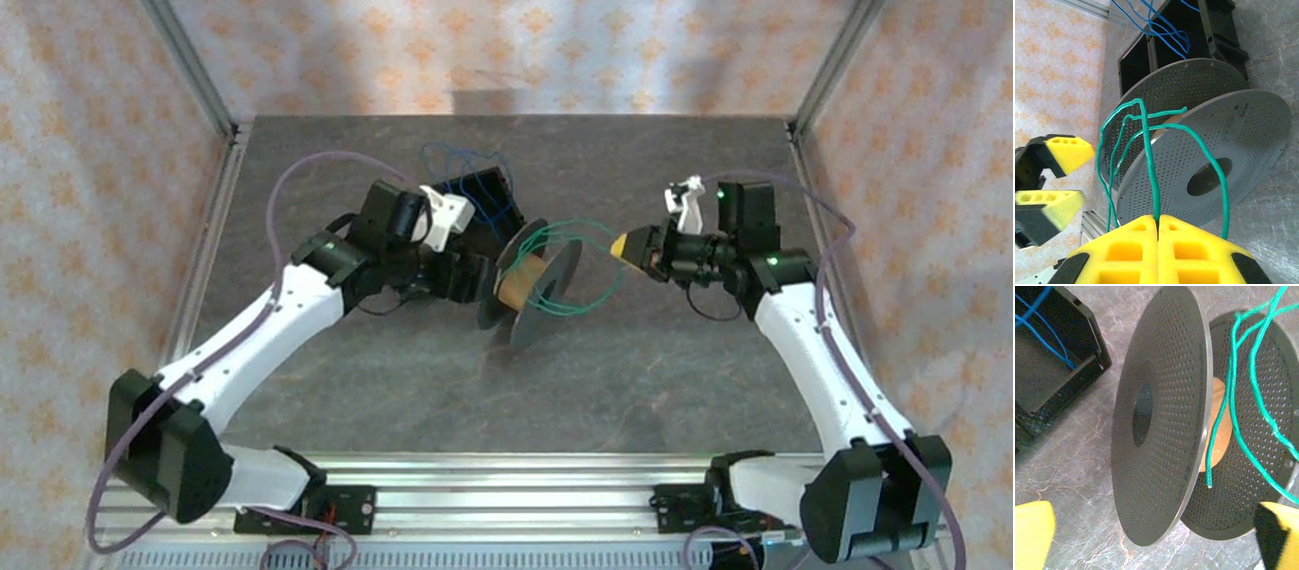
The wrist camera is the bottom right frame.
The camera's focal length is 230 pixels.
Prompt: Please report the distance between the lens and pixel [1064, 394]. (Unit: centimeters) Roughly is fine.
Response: About 23 cm

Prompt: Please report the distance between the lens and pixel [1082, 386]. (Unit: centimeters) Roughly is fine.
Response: About 25 cm

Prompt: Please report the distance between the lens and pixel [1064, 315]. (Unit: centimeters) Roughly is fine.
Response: About 24 cm

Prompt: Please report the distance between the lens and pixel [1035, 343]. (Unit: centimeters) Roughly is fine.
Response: About 27 cm

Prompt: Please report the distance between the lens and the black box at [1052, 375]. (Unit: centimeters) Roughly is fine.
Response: About 27 cm

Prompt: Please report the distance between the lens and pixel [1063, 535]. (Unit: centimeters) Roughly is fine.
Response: About 24 cm

